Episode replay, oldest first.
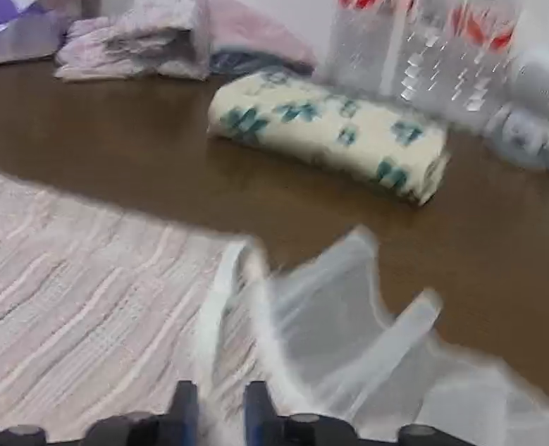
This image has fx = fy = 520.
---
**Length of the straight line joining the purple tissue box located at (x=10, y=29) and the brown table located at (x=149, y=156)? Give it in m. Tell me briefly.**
That's roughly 0.315 m.

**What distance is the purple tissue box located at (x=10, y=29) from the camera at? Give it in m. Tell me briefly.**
It's roughly 0.533 m from the lens.

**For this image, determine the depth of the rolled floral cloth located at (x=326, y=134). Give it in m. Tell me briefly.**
Estimated at 0.394 m.

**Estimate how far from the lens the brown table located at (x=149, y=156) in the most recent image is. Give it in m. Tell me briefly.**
It's 0.388 m away.

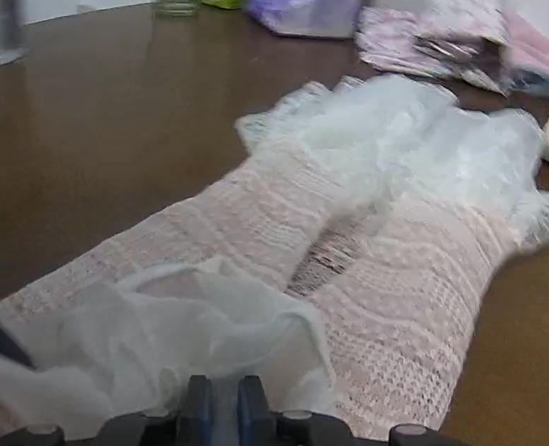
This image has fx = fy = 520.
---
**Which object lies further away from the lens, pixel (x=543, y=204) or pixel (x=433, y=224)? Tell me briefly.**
Pixel (x=543, y=204) sits farther back.

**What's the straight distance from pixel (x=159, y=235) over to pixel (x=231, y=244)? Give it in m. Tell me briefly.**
Looks like 0.034 m.

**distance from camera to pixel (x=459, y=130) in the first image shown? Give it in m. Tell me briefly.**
It's 0.602 m away.

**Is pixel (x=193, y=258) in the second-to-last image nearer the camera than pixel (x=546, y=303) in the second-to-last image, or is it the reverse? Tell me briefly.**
Pixel (x=193, y=258) in the second-to-last image, it seems.

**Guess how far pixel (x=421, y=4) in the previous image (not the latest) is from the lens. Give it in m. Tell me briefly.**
Somewhere near 0.555 m.

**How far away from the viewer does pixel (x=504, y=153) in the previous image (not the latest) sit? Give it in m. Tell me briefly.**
0.568 m from the camera.

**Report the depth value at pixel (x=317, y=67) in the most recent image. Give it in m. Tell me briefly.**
Around 0.507 m.

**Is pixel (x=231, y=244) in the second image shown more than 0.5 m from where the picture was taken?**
no

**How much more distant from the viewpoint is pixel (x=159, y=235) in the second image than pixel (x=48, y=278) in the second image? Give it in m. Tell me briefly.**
0.031 m more distance.

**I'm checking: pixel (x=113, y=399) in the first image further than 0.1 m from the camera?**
yes

